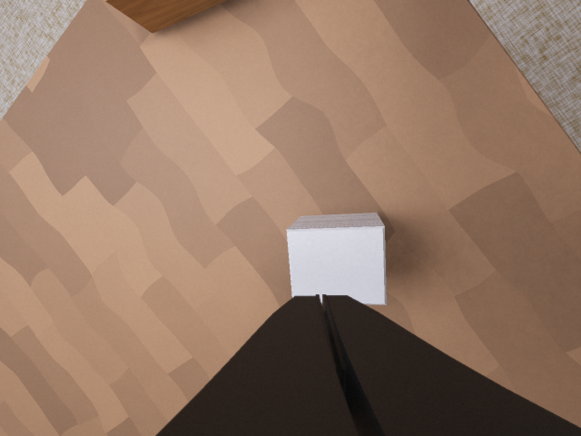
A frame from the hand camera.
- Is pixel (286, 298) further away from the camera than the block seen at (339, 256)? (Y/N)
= Y
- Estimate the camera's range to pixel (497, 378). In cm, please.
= 20.0
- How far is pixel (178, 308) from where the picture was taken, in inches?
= 9.8
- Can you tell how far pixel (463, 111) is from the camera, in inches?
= 6.9
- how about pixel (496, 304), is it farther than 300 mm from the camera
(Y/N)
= N
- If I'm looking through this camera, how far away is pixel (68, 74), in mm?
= 231
